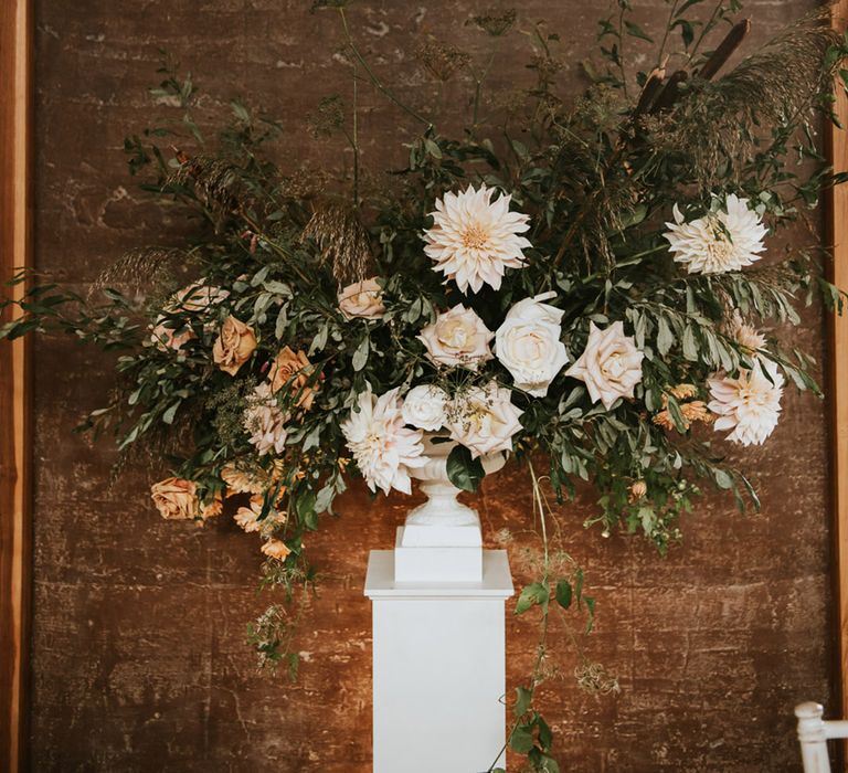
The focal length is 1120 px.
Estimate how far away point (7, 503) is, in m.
2.340
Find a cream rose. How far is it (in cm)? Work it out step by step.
Position in the image: (532, 343)
Opposite edges: (532, 298), (532, 394)
Size in pixels = 394 - 298 = 96 px
True size ≈ 15.2 cm
Depth = focal length · true size / size in pixels = 1120 · 15.2 / 96 = 177.3 cm
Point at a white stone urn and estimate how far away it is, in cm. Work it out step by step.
Position in the image: (444, 503)
Opposite edges: (436, 547), (453, 441)
Size in pixels = √((453 - 436)² + (547 - 441)²) = 107 px
True size ≈ 18.8 cm
Depth = focal length · true size / size in pixels = 1120 · 18.8 / 107 = 196.8 cm
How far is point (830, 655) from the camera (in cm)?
241.5
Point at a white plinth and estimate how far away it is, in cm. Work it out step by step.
Position in the image: (436, 560)
Opposite edges: (394, 557), (481, 564)
Size in pixels = √((481 - 394)² + (564 - 557)²) = 87 px
True size ≈ 15.2 cm
Depth = focal length · true size / size in pixels = 1120 · 15.2 / 87 = 195.7 cm
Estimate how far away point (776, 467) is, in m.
2.413
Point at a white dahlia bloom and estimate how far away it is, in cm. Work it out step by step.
Position in the image: (476, 237)
Opposite edges: (441, 199), (505, 269)
Size in pixels = √((505 - 441)² + (269 - 199)²) = 95 px
True size ≈ 15.2 cm
Depth = focal length · true size / size in pixels = 1120 · 15.2 / 95 = 179.2 cm
